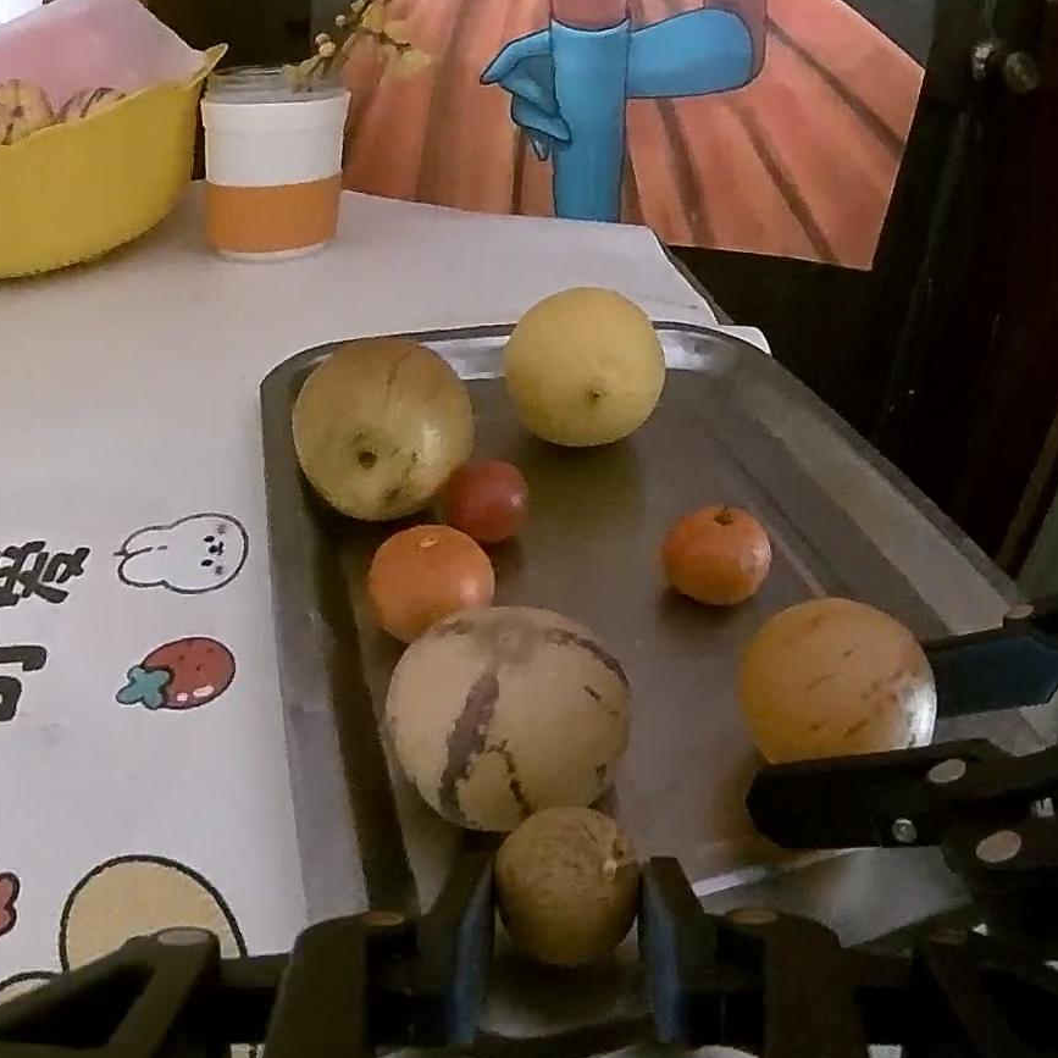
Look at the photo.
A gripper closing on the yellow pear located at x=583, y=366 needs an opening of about 2.2 inches.
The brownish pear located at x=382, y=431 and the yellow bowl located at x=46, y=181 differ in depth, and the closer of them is the brownish pear.
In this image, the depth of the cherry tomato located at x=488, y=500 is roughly 10.2 inches.
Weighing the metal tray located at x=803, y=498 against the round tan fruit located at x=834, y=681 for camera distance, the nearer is the round tan fruit.
